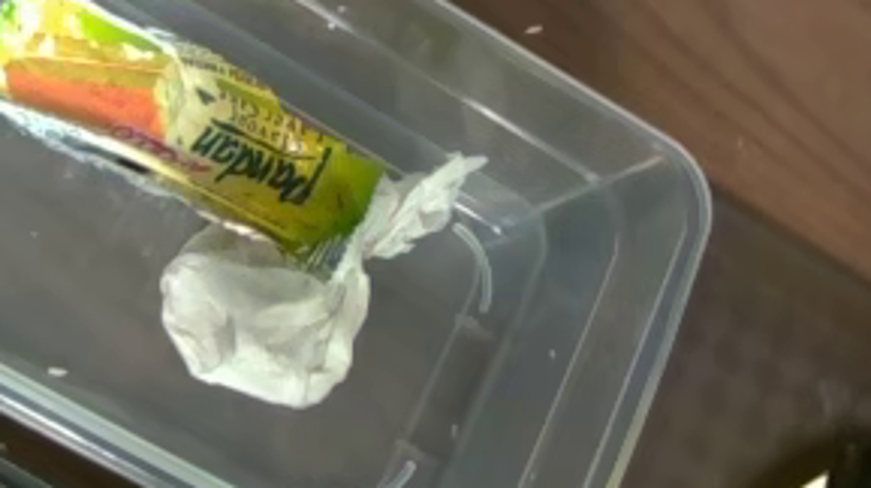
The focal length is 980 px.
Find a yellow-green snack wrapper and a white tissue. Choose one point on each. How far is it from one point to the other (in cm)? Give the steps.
Yellow-green snack wrapper: at (113, 88), depth ≈ 30.1 cm
White tissue: at (260, 317), depth ≈ 28.4 cm
Gap across the image ≈ 8.2 cm
Depth gap = 30.1 − 28.4 = 1.7 cm
Straight-line distance = √(gap across the image² + depth gap²) = √(8.2² + 1.7²) = 8.4 cm
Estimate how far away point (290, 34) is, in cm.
30.5
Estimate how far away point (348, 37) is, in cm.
28.0
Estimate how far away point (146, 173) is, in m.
0.292
